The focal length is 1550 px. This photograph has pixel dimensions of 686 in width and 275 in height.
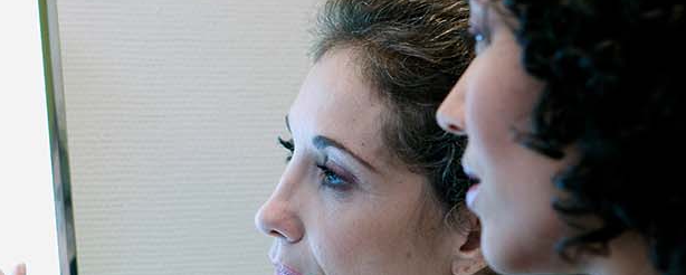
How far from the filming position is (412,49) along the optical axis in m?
1.39

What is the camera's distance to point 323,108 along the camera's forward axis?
1409 mm

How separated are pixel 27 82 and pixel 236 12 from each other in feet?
1.34

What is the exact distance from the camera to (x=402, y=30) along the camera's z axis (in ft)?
4.60

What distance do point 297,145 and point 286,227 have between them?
8cm

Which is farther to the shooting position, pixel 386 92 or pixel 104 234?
pixel 104 234

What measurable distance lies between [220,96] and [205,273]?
210mm

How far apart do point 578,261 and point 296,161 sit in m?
0.59

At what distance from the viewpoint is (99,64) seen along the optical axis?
1.73 metres

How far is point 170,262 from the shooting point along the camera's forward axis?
1.76m

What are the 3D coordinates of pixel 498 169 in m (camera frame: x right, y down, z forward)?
(0.09, 0.02, 0.88)

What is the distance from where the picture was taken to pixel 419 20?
1411mm

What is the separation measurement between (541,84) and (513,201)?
7 centimetres

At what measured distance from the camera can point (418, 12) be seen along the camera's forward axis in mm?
1418

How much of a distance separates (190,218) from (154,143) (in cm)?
10

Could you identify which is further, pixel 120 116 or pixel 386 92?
pixel 120 116

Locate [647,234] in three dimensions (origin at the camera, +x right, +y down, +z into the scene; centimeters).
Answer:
(15, 5, 80)

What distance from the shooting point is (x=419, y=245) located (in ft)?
4.55

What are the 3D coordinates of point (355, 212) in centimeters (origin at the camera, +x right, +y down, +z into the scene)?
(1, 7, 139)

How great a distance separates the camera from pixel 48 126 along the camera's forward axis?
4.91ft
